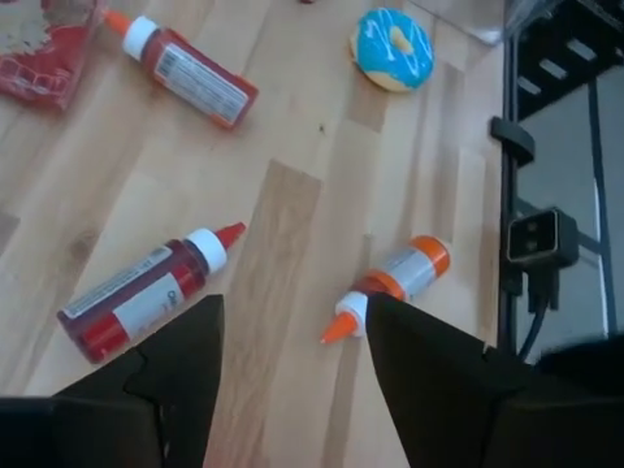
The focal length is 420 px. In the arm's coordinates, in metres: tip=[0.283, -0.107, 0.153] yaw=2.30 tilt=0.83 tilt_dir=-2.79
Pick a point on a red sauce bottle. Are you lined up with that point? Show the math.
Red sauce bottle: at (150, 294)
Going straight down, the gripper lands at: (178, 372)
Error right in the picture ≈ -0.024 m
Error up in the picture ≈ 0.036 m
Picture right, in the arm's axes = (cos(yaw), sin(yaw)) = (cos(2.30), sin(2.30)) = (-0.666, 0.746)
Picture up, in the arm's axes = (-sin(yaw), cos(yaw)) = (-0.746, -0.666)
Move = error right × picture right + error up × picture up = -0.024 × (-0.666, 0.746) + 0.036 × (-0.746, -0.666) = (-0.011, -0.042) m
New position = tip + move = (0.283, -0.107) + (-0.011, -0.042) = (0.272, -0.149) m
Length of the move = √((-0.011)² + (-0.042)²) = 0.043 m
Lined up (within 0.02 m)? 0.043 ≥ 0.02, so no
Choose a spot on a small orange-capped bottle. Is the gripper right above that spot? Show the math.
Small orange-capped bottle: at (391, 280)
Going straight down, the gripper lands at: (178, 372)
Error right in the picture ≈ 0.136 m
Error up in the picture ≈ 0.062 m
Picture right, in the arm's axes = (cos(yaw), sin(yaw)) = (cos(2.30), sin(2.30)) = (-0.666, 0.746)
Picture up, in the arm's axes = (-sin(yaw), cos(yaw)) = (-0.746, -0.666)
Move = error right × picture right + error up × picture up = 0.136 × (-0.666, 0.746) + 0.062 × (-0.746, -0.666) = (-0.137, 0.060) m
New position = tip + move = (0.283, -0.107) + (-0.137, 0.060) = (0.146, -0.047) m
Length of the move = √((-0.137)² + 0.060²) = 0.150 m
Lined up (within 0.02 m)? 0.150 ≥ 0.02, so no
